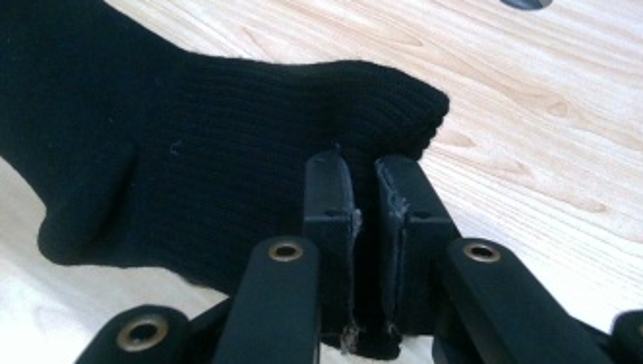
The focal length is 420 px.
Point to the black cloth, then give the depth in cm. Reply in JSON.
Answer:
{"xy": [101, 130], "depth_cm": 13.9}

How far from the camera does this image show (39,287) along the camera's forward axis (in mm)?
226

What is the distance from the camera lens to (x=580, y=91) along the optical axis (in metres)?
0.29

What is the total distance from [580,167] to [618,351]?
24.1cm

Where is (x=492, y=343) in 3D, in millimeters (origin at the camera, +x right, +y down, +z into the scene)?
(22, 21, 55)

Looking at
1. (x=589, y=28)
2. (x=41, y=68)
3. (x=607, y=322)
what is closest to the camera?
(x=41, y=68)

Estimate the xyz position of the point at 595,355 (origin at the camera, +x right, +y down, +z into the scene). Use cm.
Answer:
(3.3, 2.1, 5.1)

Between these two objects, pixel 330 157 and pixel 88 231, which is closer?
pixel 330 157

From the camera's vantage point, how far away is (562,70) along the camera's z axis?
301 millimetres

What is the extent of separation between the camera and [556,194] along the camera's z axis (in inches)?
10.00

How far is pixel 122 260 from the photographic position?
4.98 inches

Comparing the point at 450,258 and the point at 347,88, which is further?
the point at 347,88

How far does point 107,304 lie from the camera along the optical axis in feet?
0.73

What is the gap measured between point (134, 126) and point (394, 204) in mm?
94

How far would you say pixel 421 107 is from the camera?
106 mm

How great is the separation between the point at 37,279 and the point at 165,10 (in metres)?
0.22

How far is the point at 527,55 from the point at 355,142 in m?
0.27

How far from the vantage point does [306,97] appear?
0.11m
